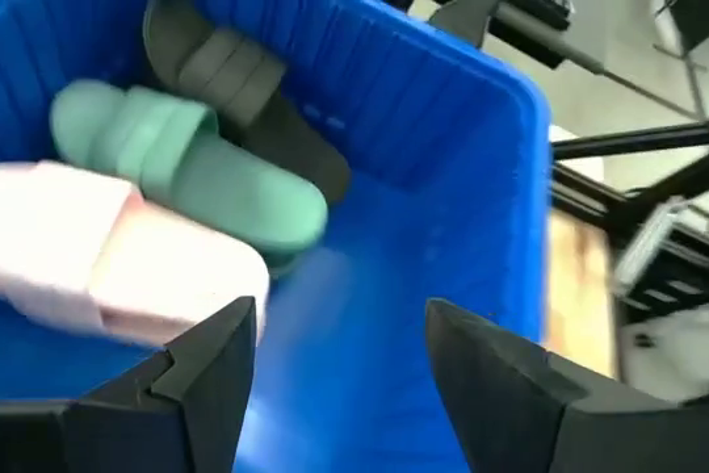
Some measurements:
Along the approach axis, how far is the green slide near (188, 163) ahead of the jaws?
~10.6 in

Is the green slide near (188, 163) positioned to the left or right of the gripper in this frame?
left

